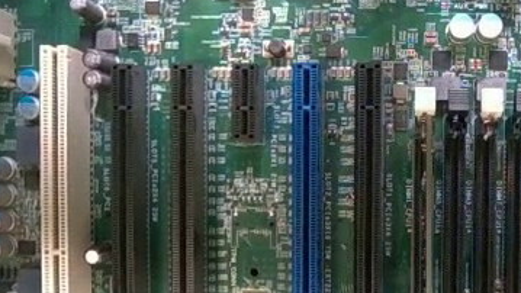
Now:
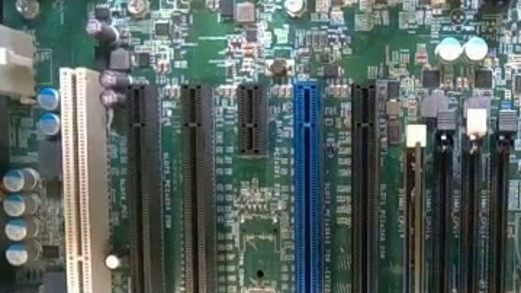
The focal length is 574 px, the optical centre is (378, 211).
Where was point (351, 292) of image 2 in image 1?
[354, 292]
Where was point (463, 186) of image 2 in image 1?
[477, 175]
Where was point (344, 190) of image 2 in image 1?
[347, 181]
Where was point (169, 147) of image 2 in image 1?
[157, 133]
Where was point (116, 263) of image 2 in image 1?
[97, 258]
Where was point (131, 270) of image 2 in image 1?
[112, 267]
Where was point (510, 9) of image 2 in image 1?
out of view
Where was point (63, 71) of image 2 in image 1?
[43, 49]
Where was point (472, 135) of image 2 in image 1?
[486, 118]
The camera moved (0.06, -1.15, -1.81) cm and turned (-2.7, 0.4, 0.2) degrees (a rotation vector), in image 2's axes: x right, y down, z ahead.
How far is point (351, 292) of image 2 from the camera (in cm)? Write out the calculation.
Same point in image 1: (354, 292)
Lens distortion: small
With the camera's turn undone = (354, 292) rotated by (2.7, -0.4, -0.2) degrees = (350, 265)
Disparity in y = 265 - 292 = -27 px
Pixels from centre = 265 - 211 = 54 px
Depth = (focal length × move down - pixels from centre × move ahead) / disparity = (574 × (-1.15) - 54 × (-1.81)) / (-27) = (-660.1 - (-97.74)) / (-27) = -562.36 / (-27) = 20.8 cm
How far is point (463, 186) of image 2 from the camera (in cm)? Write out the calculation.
Same point in image 1: (477, 175)
Lens distortion: small
With the camera's turn undone = (477, 175) rotated by (2.7, -0.4, -0.2) degrees = (473, 147)
Disparity in y = 147 - 186 = -39 px
Pixels from centre = 147 - 211 = -64 px
Depth = (focal length × move down - pixels from centre × move ahead) / disparity = (574 × (-1.15) - (-64) × (-1.81)) / (-39) = (-660.1 - 115.84) / (-39) = -775.94 / (-39) = 19.9 cm
